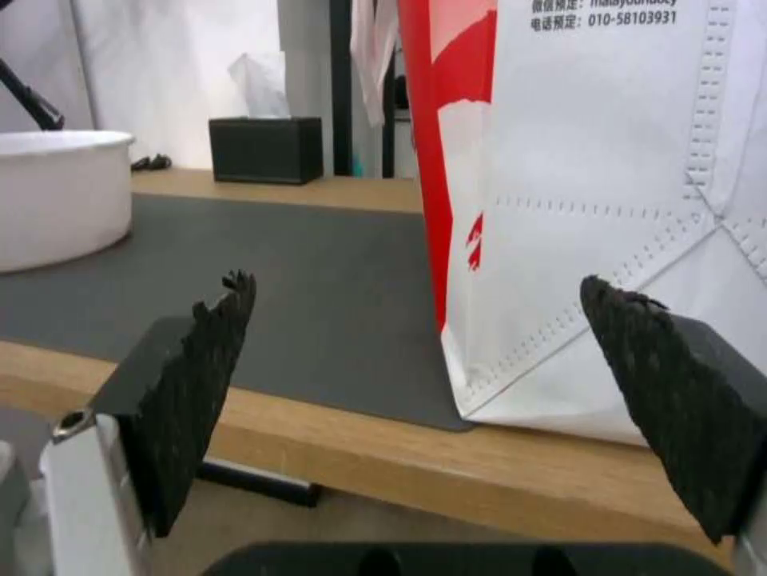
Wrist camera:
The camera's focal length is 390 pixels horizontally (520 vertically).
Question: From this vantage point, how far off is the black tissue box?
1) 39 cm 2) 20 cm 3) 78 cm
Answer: 3) 78 cm

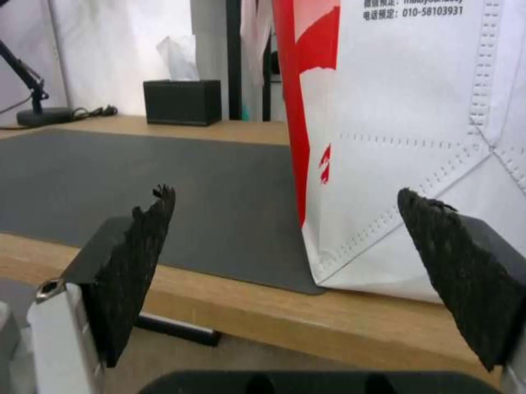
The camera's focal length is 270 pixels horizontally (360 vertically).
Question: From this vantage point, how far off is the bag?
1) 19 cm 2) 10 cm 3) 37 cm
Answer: 1) 19 cm

